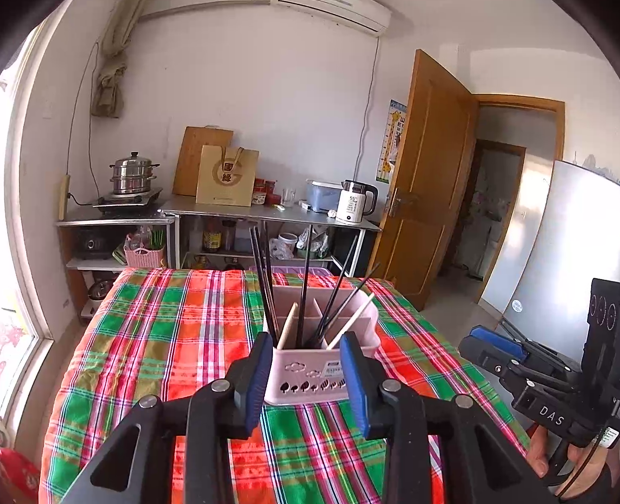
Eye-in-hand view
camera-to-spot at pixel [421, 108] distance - 1.21 m
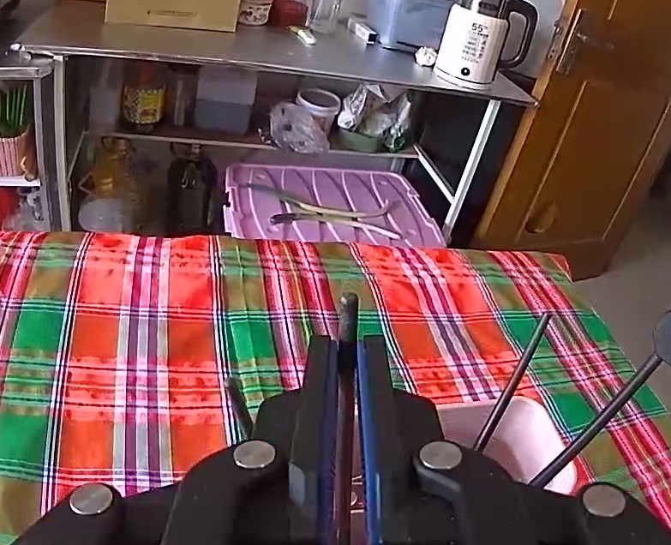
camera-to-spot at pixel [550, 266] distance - 0.67 m
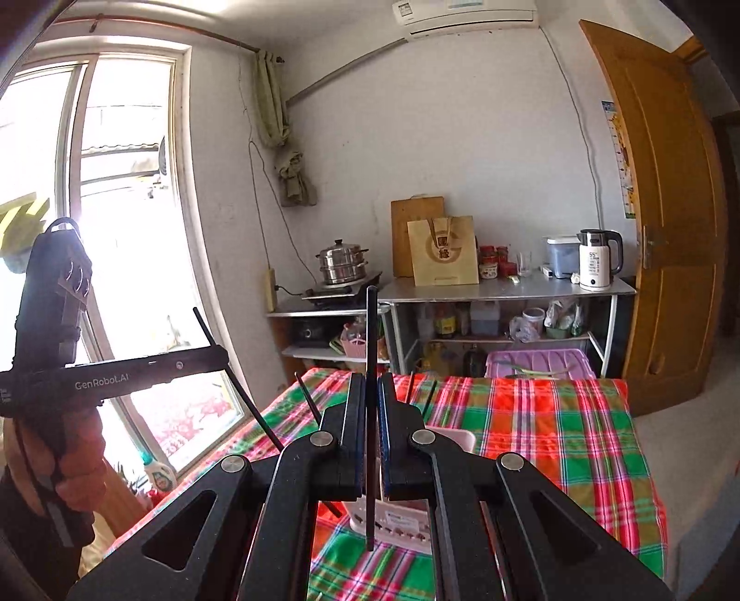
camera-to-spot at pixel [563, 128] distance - 1.01 m
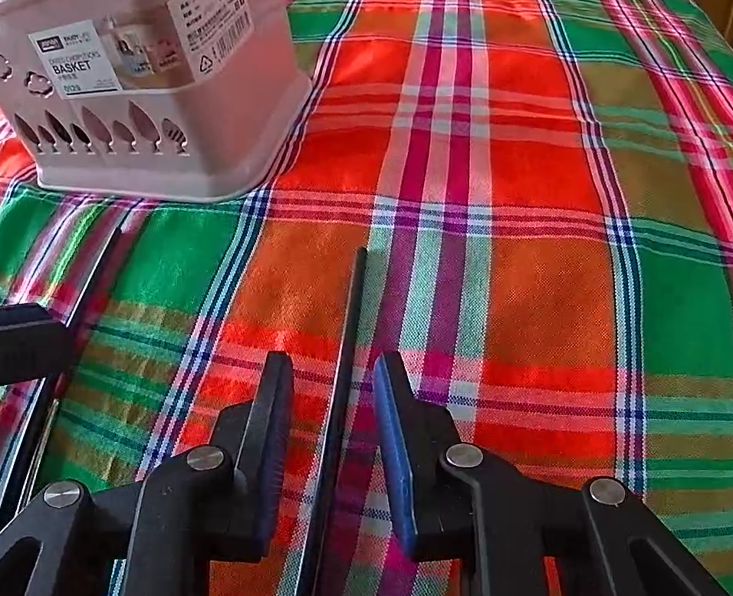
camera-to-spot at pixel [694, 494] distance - 0.10 m
